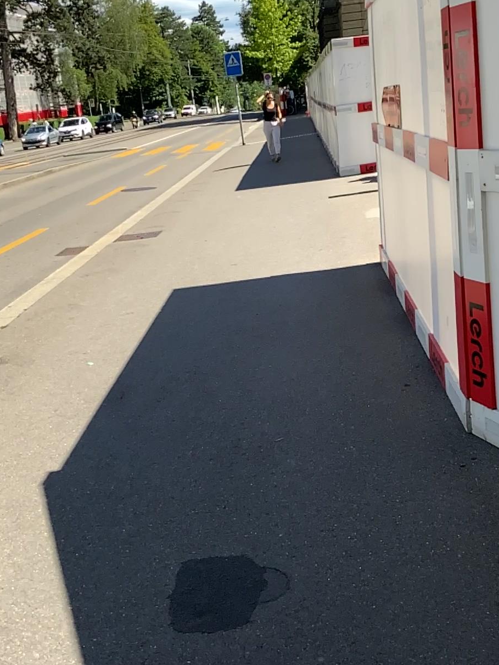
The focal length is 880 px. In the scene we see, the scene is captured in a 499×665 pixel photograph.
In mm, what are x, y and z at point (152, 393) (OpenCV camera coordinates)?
(-497, 309, 4498)

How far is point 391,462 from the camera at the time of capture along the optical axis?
3372mm

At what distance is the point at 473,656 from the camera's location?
2.20m

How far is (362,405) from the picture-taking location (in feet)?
13.2

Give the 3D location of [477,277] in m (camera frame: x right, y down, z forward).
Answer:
(0.87, -0.21, 3.35)

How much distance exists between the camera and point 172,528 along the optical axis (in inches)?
120

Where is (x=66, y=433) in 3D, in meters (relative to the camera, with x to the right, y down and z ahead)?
(-0.97, 0.53, 4.63)

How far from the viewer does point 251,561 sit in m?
2.77

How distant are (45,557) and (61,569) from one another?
0.14m

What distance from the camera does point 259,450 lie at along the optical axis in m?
3.63

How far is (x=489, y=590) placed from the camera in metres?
2.46

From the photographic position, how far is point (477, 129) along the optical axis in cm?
310

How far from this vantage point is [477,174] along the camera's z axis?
10.5ft
